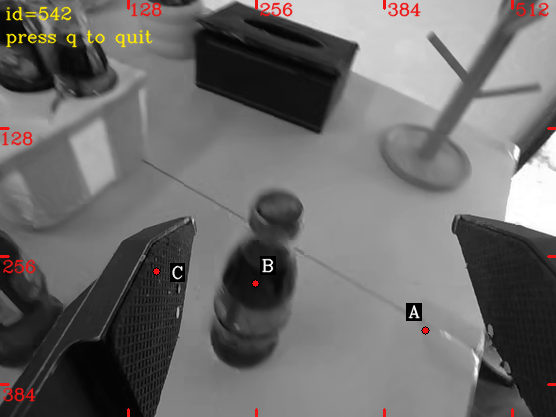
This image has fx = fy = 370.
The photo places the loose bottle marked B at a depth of 217 millimeters.
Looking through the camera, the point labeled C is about 76 millimeters away.
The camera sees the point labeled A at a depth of 371 millimeters.
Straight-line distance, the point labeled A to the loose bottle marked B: 236 millimeters.
